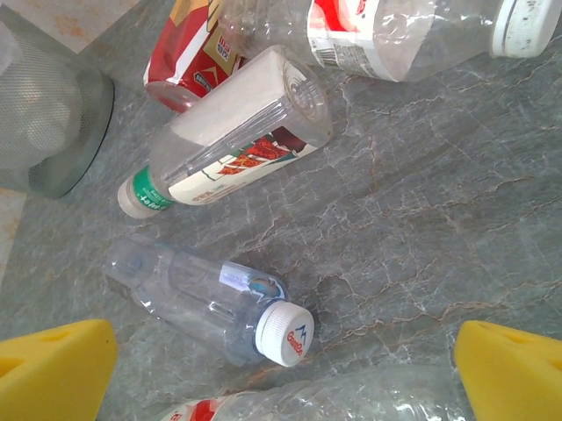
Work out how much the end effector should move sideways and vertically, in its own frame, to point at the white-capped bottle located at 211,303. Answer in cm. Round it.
4cm to the left, 6cm down
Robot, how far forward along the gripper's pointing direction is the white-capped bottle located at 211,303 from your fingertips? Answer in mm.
Around 84mm
